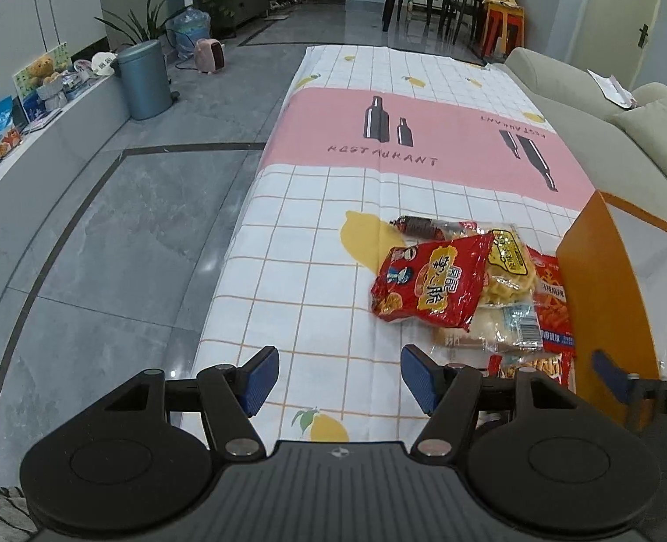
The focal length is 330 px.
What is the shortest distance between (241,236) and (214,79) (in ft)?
5.900

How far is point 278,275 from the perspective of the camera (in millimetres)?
328

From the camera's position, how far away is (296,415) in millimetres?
249

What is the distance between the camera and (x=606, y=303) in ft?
0.772

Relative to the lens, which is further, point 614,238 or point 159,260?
point 159,260

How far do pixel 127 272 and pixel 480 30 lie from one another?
3.394 metres

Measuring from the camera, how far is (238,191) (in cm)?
101.6

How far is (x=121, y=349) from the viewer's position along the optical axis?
68.2 cm

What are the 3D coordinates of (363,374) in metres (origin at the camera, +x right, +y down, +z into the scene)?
(0.026, 0.089, 0.270)

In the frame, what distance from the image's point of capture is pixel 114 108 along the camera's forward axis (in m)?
1.255

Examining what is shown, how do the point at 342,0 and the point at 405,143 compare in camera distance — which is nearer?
the point at 405,143

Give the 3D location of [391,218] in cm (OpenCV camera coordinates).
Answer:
(6.8, -6.2, 38.0)

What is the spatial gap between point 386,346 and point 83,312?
2.908ft

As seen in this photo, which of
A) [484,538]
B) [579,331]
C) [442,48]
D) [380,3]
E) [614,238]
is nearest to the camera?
[484,538]

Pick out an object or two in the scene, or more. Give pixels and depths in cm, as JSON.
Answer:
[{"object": "dark sausage stick", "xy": [421, 225], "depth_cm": 35.2}, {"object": "red crisp bag", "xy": [430, 280], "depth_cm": 26.9}]

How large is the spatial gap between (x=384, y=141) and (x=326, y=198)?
0.167 meters

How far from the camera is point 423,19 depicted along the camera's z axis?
10.235 ft

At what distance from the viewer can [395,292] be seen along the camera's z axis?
292 mm
